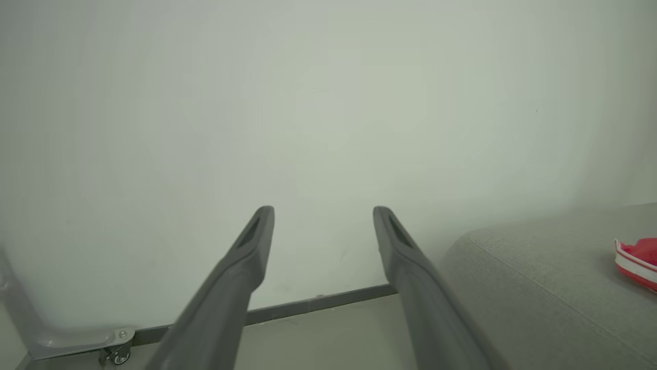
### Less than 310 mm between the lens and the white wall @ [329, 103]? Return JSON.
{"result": false}

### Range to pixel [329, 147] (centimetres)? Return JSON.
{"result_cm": 60.4}

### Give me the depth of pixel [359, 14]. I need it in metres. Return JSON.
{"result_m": 0.523}

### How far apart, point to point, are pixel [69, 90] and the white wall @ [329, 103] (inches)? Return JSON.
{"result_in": 19.1}

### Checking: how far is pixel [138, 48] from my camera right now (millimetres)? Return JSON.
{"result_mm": 441}

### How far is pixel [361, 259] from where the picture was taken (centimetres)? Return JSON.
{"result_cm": 74.7}

